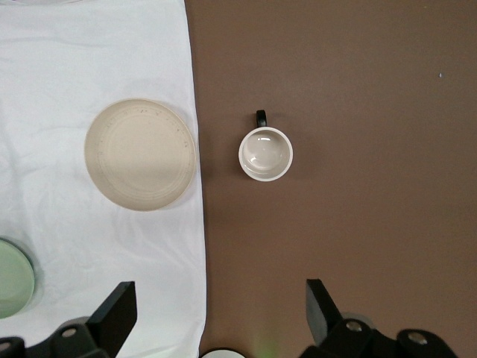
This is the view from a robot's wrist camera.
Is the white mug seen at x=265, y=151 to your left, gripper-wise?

Nope.

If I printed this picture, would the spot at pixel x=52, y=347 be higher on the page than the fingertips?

Nope.

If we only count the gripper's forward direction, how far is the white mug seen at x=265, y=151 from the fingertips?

The approach-axis offset between the TCP and the white mug seen at x=265, y=151 is 43.1 cm.

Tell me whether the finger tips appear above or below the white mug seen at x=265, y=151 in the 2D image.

The finger tips appear below the white mug seen at x=265, y=151 in the 2D image.

